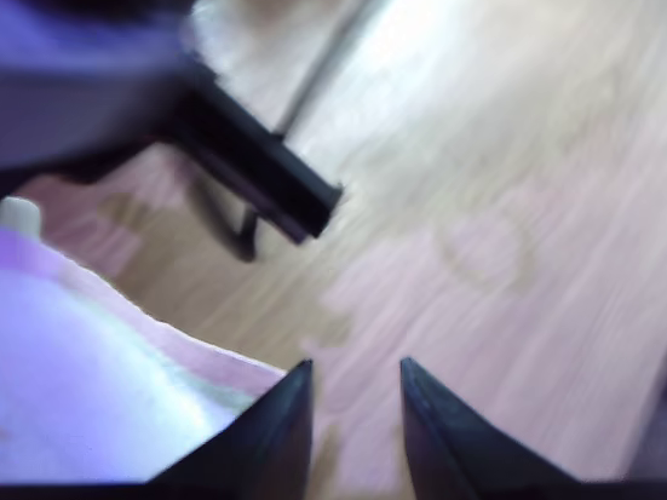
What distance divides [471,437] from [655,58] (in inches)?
15.05

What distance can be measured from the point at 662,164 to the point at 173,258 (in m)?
0.269

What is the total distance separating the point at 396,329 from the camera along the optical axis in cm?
24.4

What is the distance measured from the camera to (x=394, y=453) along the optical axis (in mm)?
205

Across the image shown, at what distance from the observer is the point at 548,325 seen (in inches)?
9.34

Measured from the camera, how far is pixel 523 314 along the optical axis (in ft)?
0.795

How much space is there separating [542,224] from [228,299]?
0.163m

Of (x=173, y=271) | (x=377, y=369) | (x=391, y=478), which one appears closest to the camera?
(x=391, y=478)

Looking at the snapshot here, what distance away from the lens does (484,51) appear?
406mm

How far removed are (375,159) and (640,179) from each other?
0.145 metres

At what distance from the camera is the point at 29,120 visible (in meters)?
0.119

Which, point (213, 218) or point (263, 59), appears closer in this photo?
point (213, 218)

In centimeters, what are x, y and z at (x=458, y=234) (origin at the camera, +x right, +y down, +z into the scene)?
(6.4, -0.8, 28.0)

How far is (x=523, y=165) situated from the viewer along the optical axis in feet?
1.025

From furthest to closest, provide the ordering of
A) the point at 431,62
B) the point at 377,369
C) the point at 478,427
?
the point at 431,62, the point at 377,369, the point at 478,427

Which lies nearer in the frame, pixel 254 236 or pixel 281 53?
pixel 254 236

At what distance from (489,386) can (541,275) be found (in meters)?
0.066

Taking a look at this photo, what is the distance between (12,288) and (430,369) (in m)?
0.155

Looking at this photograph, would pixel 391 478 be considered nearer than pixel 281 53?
Yes

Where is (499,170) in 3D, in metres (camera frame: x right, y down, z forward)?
(0.094, -0.045, 0.311)

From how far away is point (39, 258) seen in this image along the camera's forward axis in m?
0.173

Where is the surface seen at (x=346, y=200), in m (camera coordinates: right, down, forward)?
(0.007, -0.028, 0.307)

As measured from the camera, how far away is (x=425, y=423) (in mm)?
102
